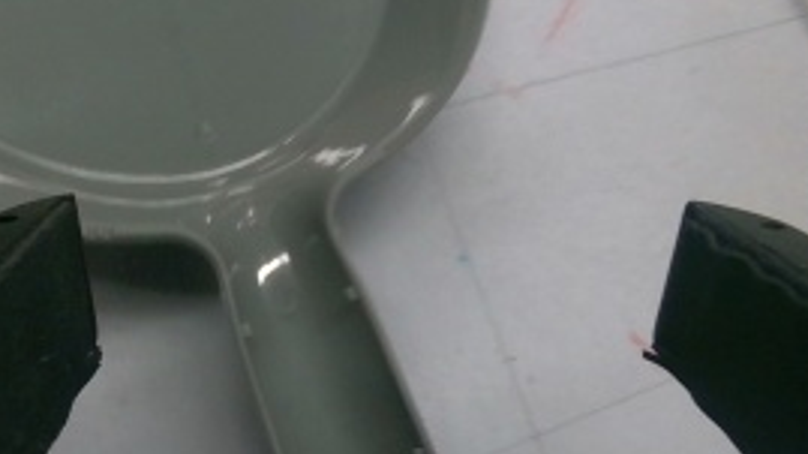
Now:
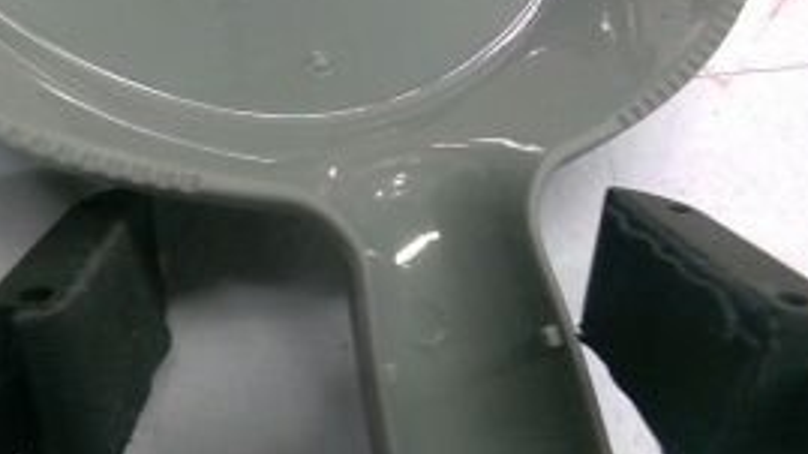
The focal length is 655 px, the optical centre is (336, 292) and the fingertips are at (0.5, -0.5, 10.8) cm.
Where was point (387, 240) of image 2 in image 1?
[246, 257]
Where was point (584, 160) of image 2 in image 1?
[406, 172]
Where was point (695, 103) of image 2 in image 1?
[496, 114]
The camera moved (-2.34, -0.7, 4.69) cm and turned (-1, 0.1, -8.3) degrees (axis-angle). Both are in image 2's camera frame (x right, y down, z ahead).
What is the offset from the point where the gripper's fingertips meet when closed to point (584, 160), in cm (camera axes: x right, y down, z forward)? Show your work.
Same point in image 1: (406, 172)
Lens distortion: small
With the camera's turn undone = (406, 172) rotated by (1, -0.1, 8.3) degrees = (423, 172)
Disparity in x = 423 - 584 = -161 px
Pixels from centre = 423 - 336 = 87 px
Depth = (focal length · move right - pixels from centre · move ahead) / disparity = (655 · (-2.34) - 87 · 4.69) / (-161) = (-1532.7 - 408.03) / (-161) = -1940.73 / (-161) = 12.1 cm
Right of the camera = (x - centre x) · depth / focal length = (584 - 336) · 12.1 / 655 = 4.6 cm
Down from the camera = (y - centre y) · depth / focal length = (160 - 292) · 12.1 / 655 = -2.4 cm
From the fingertips = (right, down, depth) - fingertips = (4.6, -2.4, 12.1) - (0.5, -0.5, 10.8) = (4.1, -1.9, 1.3) cm
Between the fingers? no
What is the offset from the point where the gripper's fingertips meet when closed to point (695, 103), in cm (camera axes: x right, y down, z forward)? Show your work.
Same point in image 1: (496, 114)
Lens distortion: small
With the camera's turn undone = (496, 114) rotated by (1, -0.1, 8.3) degrees = (520, 127)
Disparity in x = 520 - 695 = -175 px
Pixels from centre = 520 - 336 = 184 px
Depth = (focal length · move right - pixels from centre · move ahead) / disparity = (655 · (-2.34) - 184 · 4.69) / (-175) = (-1532.7 - 862.96) / (-175) = -2395.66 / (-175) = 13.7 cm
Right of the camera = (x - centre x) · depth / focal length = (695 - 336) · 13.7 / 655 = 7.5 cm
Down from the camera = (y - centre y) · depth / focal length = (103 - 292) · 13.7 / 655 = -4.0 cm
From the fingertips = (right, down, depth) - fingertips = (7.5, -4.0, 13.7) - (0.5, -0.5, 10.8) = (7.0, -3.5, 2.9) cm
Between the fingers? no
